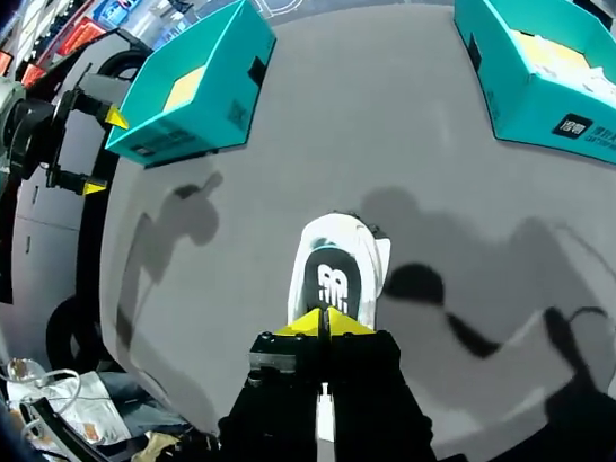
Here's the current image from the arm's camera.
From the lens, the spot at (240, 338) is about 33.9cm away.
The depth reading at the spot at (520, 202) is 21.8cm.
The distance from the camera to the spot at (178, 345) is 39.1cm.
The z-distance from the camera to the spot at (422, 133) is 28.0cm.
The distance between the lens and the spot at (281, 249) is 33.4cm.
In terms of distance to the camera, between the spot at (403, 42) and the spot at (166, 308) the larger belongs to the spot at (166, 308).
